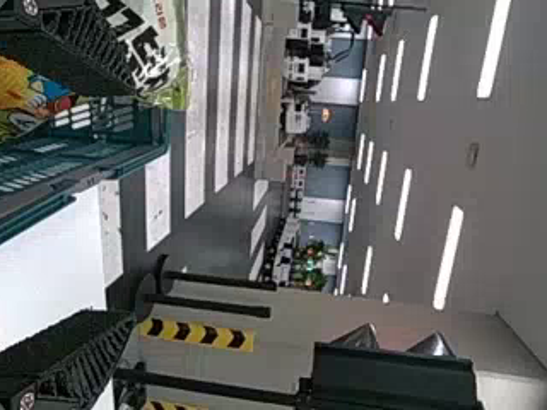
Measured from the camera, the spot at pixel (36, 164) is 0.33 meters away.
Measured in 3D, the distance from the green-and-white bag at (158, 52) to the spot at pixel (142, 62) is 0.02 meters.
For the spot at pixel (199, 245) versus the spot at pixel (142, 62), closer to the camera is the spot at pixel (142, 62).
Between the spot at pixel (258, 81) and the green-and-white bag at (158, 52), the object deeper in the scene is the spot at pixel (258, 81).
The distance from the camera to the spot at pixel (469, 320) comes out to 2.90 meters.
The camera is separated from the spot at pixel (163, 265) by 2.85 meters.
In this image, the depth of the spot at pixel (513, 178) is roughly 3.02 meters.
